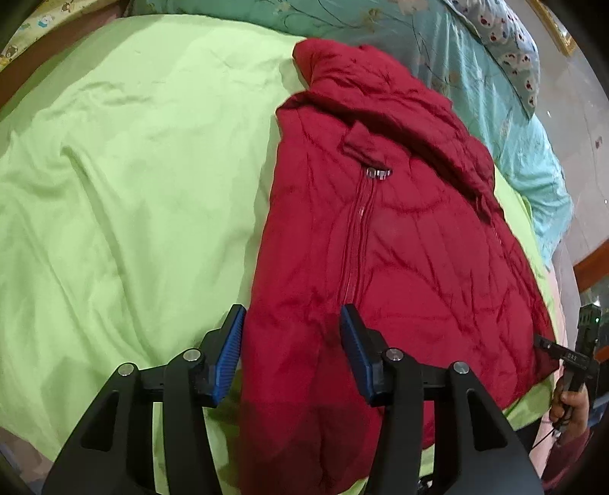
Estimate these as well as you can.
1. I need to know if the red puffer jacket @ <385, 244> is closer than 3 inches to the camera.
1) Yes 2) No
2) No
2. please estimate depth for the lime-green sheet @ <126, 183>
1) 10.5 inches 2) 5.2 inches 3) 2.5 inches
2) 5.2 inches
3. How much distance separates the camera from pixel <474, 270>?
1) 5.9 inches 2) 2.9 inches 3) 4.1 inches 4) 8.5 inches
4) 8.5 inches
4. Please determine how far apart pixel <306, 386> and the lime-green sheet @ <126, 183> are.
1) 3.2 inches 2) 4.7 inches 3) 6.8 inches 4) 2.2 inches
3) 6.8 inches
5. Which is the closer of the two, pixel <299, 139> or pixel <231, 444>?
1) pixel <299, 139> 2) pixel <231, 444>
2) pixel <231, 444>
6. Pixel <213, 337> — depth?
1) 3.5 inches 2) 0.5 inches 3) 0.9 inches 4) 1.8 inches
1) 3.5 inches
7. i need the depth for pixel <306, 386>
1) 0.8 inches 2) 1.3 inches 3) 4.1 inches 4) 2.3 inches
3) 4.1 inches
